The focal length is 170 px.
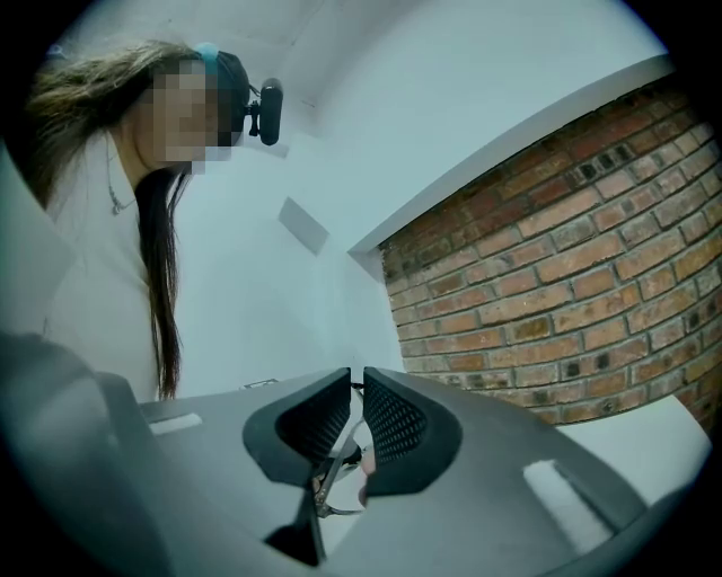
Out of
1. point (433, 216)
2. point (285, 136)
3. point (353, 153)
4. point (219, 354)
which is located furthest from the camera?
point (285, 136)

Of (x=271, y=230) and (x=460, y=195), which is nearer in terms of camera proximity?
(x=460, y=195)

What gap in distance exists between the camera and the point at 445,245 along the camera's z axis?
505 millimetres

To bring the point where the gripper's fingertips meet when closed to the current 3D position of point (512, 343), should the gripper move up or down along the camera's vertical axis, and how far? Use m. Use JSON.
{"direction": "down", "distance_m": 0.092}

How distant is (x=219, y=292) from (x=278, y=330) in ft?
0.774

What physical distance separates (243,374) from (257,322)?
17.1 centimetres

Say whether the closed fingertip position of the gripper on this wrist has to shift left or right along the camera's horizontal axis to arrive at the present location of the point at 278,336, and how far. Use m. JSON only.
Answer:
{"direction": "left", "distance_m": 0.273}

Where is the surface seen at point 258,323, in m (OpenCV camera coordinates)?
(-0.339, 0.125, 0.504)

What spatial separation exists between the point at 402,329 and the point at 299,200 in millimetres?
637

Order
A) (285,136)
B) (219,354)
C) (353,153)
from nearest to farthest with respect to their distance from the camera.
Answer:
(219,354)
(353,153)
(285,136)

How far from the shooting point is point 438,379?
1.602 feet

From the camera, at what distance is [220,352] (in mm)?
408

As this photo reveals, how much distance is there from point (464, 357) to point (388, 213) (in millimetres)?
483

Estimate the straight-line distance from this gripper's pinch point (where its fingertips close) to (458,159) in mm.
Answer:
484

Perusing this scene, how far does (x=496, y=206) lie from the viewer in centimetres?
38.1

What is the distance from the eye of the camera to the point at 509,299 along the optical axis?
1.166ft

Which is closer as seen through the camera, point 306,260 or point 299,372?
point 299,372

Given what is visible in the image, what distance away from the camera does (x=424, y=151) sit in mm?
382

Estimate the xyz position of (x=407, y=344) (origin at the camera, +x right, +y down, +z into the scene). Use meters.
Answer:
(0.169, 0.215, 0.597)

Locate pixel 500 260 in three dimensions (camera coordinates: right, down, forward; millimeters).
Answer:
(368, -67, 379)

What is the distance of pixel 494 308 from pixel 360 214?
0.509 meters

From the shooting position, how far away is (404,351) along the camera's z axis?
0.608 metres

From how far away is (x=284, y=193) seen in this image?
0.706 m

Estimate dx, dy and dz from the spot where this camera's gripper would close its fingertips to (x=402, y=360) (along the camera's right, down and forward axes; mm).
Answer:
(161, 231, 507)

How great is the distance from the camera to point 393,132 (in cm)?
45.5

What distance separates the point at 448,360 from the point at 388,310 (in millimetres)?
286

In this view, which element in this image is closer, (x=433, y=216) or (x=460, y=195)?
(x=460, y=195)
